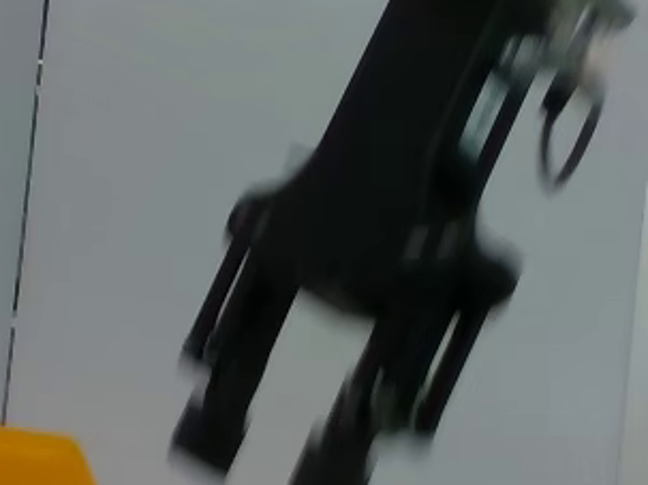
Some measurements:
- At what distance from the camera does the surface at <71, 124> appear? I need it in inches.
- 33.7 in
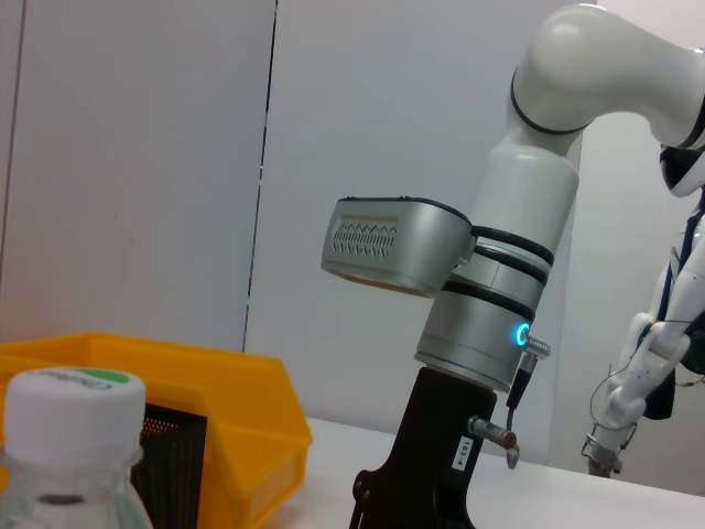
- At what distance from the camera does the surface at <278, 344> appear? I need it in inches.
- 33.9 in
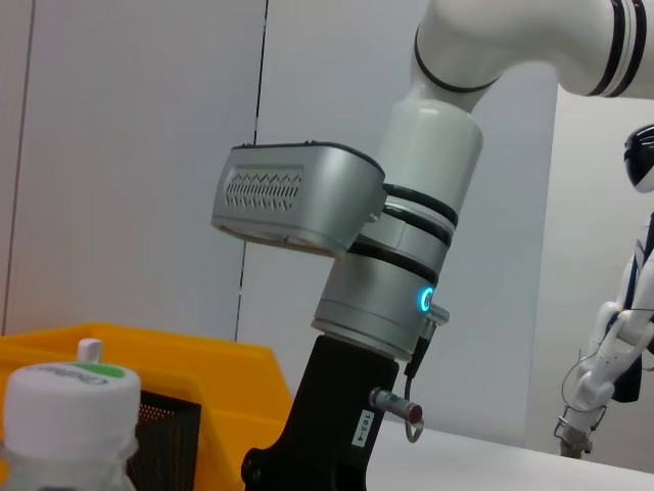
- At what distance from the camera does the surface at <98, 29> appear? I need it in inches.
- 23.6 in
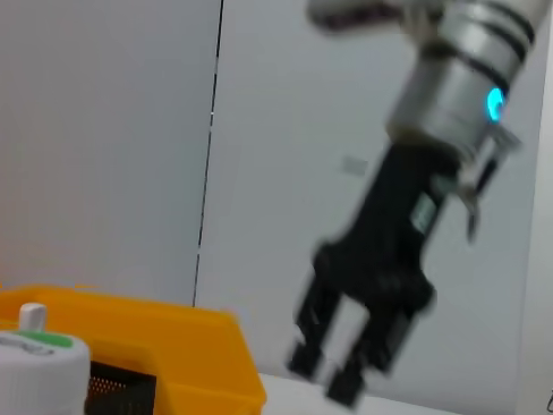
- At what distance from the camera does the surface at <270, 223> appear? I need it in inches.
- 33.2 in
